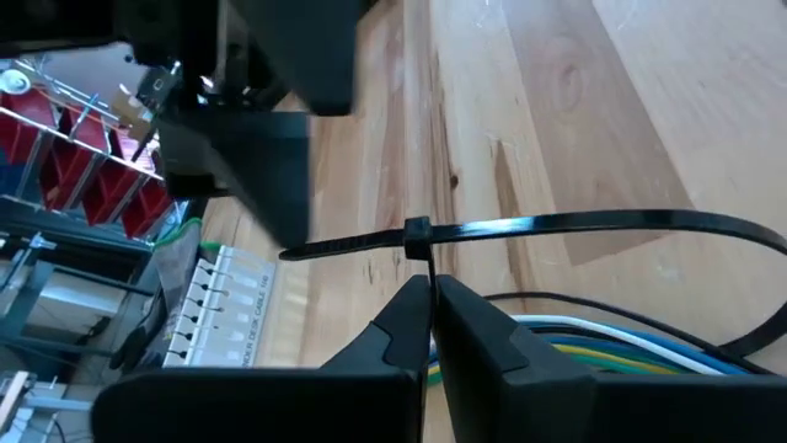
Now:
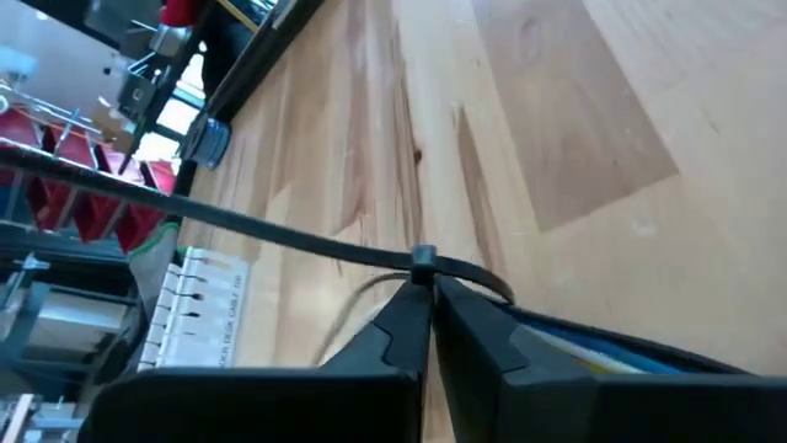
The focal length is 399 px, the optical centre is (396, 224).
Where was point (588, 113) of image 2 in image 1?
[621, 162]
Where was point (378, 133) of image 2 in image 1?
[414, 155]
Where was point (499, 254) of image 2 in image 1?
[531, 281]
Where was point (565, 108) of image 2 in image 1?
[599, 155]
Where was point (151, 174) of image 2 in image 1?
[162, 163]
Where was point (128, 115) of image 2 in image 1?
[146, 103]
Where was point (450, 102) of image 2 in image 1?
[488, 135]
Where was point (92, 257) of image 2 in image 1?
[99, 241]
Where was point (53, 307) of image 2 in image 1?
[55, 286]
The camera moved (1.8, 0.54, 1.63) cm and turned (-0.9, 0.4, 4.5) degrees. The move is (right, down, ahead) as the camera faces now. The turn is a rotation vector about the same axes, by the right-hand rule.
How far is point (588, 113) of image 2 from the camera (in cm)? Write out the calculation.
In image 1: (621, 162)
Lens distortion: small
With the camera's turn undone = (621, 162) rotated by (0.9, -0.4, -4.5) degrees = (612, 138)
Shift in y = 138 − 113 = 25 px
Pixels from centre = 138 − 224 = -86 px
Depth = (focal length × move down − pixels from centre × move ahead) / shift = (399 × 0.54 − (-86) × 1.63) / 25 = (215.46 − (-140.18)) / 25 = 355.64 / 25 = 14.2 cm
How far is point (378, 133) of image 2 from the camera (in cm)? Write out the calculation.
In image 1: (414, 155)
Lens distortion: small
With the camera's turn undone = (414, 155) rotated by (0.9, -0.4, -4.5) degrees = (406, 147)
Shift in x = 406 − 378 = 28 px
Pixels from centre = 406 − 396 = 10 px
Depth = (focal length × move right − pixels from centre × move ahead) / shift = (399 × 1.8 − 10 × 1.63) / 28 = (718.2 − 16.3) / 28 = 701.9 / 28 = 25.1 cm
